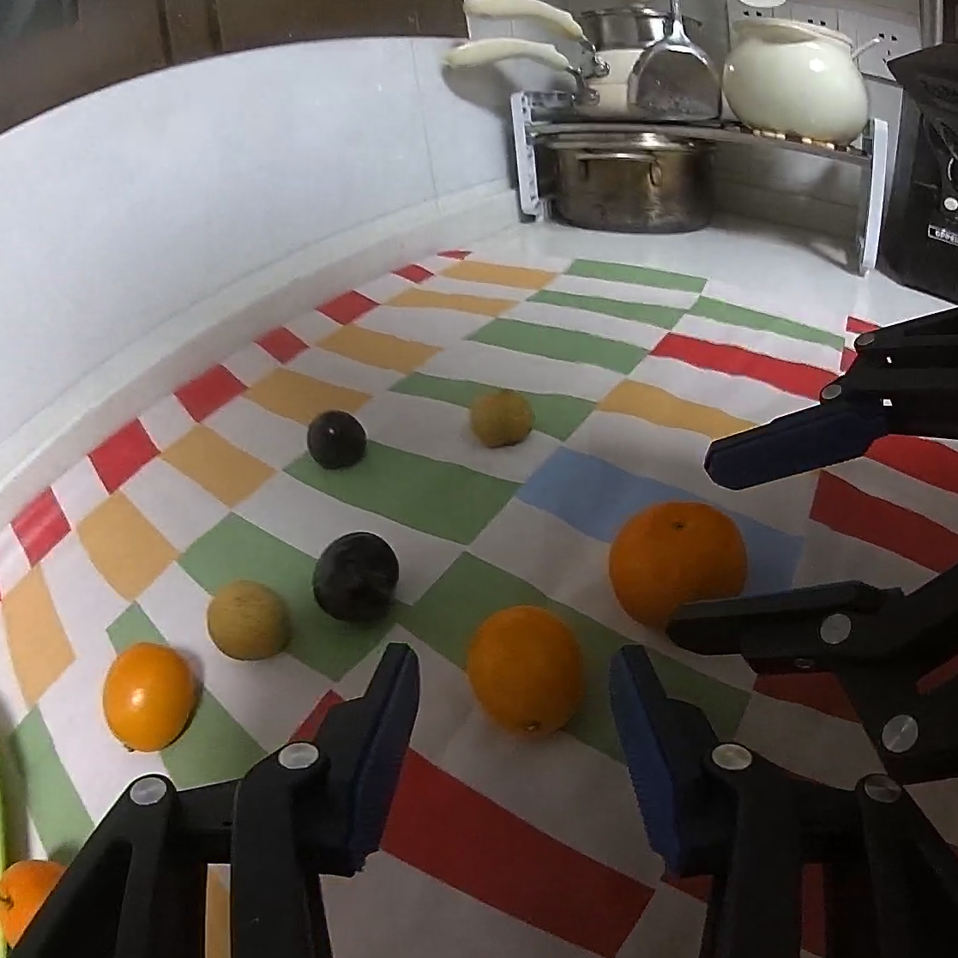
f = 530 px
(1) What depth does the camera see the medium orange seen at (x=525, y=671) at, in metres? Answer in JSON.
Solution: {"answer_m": 0.126}
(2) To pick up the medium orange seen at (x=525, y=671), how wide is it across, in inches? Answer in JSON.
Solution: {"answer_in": 1.2}
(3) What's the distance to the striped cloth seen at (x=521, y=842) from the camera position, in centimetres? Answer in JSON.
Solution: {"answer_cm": 11.6}
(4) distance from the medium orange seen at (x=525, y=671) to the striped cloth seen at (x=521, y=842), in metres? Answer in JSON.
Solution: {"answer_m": 0.045}
